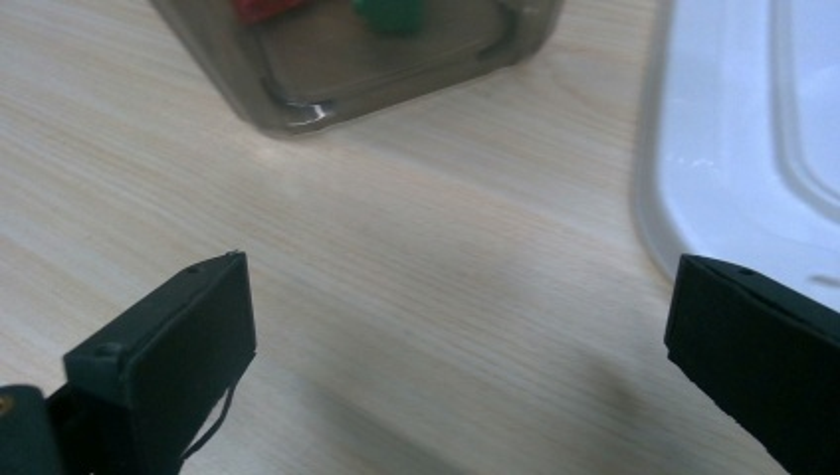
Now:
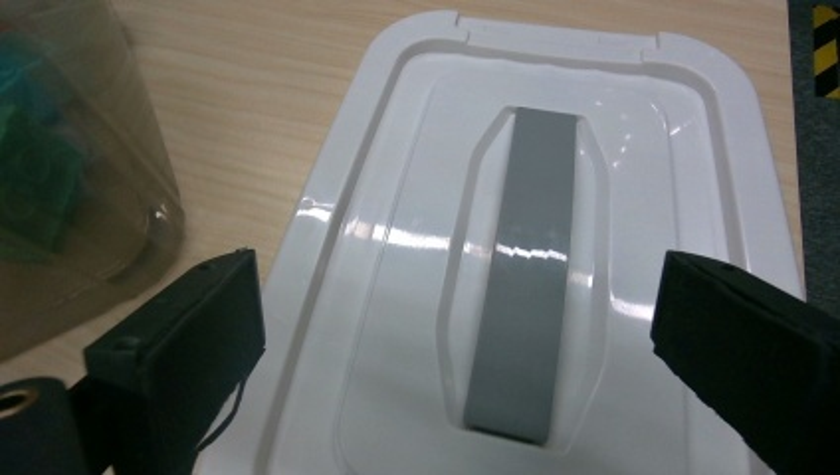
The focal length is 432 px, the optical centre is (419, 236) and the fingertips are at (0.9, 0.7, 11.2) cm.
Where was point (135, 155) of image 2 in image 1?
out of view
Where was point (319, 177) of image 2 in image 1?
out of view
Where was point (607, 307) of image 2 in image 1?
out of view
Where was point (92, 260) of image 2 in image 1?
[456, 36]
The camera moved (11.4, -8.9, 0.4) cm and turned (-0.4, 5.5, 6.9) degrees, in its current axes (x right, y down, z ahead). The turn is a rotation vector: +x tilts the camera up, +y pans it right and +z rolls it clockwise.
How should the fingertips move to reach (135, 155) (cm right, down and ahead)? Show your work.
Match in image 1: out of view, so can't triangulate
Depth ≈ 18.8 cm
Right of the camera ≈ -12.5 cm
Down from the camera ≈ -3.6 cm
Offset = (right, down, depth) - fingertips = (-12.5, -3.6, 18.8) - (0.9, 0.7, 11.2) = (-13.4, -4.3, 7.6) cm
Between the fingers? no
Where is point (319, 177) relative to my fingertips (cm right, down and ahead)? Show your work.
Match in image 1: out of view, so can't triangulate
Depth ≈ 16.8 cm
Right of the camera = (x - centre x) * depth / focal length = (319 - 419) * 16.8 / 432 = -3.9 cm
Down from the camera = (y - centre y) * depth / focal length = (177 - 236) * 16.8 / 432 = -2.3 cm
Offset = (right, down, depth) - fingertips = (-3.9, -2.3, 16.8) - (0.9, 0.7, 11.2) = (-4.8, -3.0, 5.6) cm
Between the fingers? no
